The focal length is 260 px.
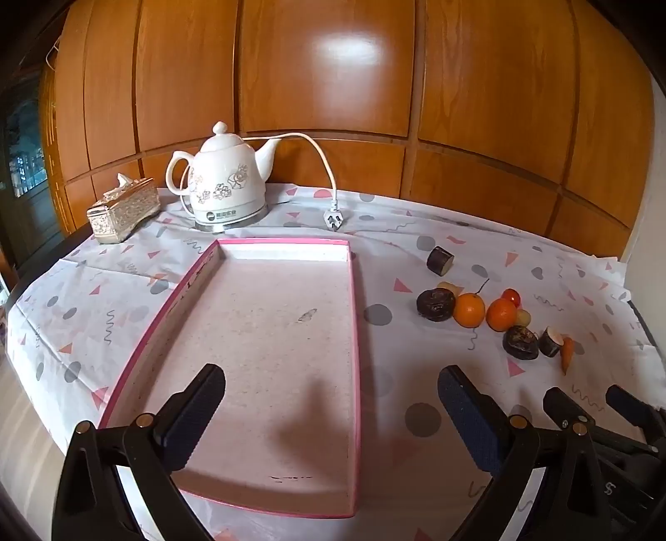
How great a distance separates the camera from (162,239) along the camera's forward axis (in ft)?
1.30

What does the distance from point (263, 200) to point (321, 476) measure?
450 millimetres

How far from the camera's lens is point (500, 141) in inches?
14.47

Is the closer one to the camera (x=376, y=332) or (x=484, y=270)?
(x=376, y=332)

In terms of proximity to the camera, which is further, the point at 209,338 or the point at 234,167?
the point at 234,167

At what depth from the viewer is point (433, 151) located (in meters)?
0.43

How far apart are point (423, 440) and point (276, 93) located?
60.1 cm

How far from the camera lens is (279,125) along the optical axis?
0.45 metres

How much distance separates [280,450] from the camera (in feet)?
0.48

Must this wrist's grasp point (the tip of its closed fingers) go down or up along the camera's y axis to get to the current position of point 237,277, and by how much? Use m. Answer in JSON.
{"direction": "up", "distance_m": 0.050}

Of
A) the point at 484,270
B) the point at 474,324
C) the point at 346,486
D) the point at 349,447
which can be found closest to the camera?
the point at 346,486

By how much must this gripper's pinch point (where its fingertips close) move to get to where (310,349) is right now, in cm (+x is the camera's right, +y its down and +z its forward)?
(-1.7, 1.8, 9.1)

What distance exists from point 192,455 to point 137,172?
31.96 inches

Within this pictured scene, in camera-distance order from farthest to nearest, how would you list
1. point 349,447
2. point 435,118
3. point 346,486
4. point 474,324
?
1. point 435,118
2. point 474,324
3. point 349,447
4. point 346,486

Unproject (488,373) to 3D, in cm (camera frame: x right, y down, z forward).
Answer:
(15.3, 8.2, 20.5)

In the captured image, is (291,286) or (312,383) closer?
(312,383)

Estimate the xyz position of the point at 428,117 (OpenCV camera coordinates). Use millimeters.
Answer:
(189, -331, 385)

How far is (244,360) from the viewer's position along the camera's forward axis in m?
0.21

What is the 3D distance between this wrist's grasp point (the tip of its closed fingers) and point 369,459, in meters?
0.09

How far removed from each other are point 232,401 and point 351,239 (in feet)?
0.88

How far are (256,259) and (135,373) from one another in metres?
0.22

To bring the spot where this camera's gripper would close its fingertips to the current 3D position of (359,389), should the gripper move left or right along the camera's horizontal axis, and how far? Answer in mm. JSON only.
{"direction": "right", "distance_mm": 19}

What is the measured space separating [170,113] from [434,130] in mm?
634

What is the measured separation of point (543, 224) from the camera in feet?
1.43

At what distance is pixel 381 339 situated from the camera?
0.772 feet

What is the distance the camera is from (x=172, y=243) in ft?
1.25

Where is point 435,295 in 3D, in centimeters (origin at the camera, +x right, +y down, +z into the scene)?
(11.3, 0.6, 26.1)
